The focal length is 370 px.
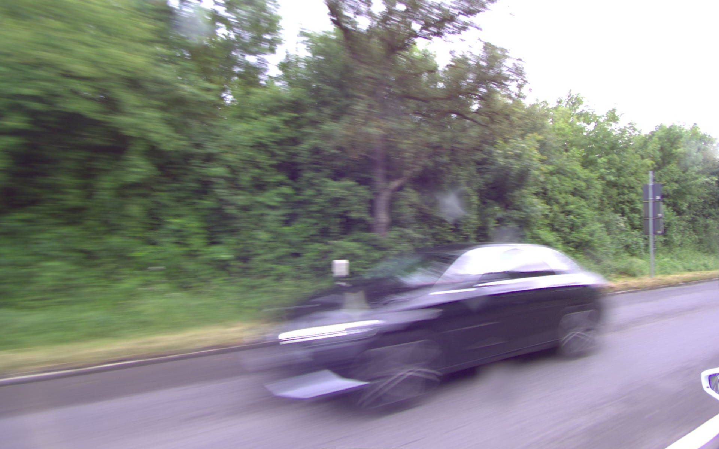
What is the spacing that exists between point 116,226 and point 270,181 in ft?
11.8

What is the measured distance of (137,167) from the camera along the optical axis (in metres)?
7.56

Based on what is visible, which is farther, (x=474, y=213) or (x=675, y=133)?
(x=675, y=133)

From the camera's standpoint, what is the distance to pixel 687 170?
2285cm

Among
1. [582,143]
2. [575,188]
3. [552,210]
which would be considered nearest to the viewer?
[552,210]

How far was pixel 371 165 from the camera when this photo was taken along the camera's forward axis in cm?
1002

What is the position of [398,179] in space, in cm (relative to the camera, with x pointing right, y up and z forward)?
(100, 126, 1009)

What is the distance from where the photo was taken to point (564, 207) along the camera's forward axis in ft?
55.1

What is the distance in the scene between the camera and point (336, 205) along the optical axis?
9736mm

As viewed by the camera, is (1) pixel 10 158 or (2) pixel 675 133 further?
(2) pixel 675 133

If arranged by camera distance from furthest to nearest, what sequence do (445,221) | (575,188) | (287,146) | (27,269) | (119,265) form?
(575,188) → (445,221) → (287,146) → (119,265) → (27,269)

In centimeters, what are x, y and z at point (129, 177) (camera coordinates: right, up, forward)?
(-456, 94, 720)

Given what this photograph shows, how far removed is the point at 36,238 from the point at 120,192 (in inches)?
65.4

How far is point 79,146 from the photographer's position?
25.4 ft

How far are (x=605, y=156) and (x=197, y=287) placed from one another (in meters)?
20.9

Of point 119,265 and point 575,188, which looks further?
point 575,188

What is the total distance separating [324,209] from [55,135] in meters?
6.10

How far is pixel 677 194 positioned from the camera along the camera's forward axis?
76.4 feet

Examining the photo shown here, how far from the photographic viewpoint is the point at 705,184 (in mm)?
25440

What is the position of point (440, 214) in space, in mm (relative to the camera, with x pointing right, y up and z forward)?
(2789, 416, 13170)

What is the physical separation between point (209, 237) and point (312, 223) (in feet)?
8.72

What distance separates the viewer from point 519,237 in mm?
14764

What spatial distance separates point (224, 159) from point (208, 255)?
91.0 inches
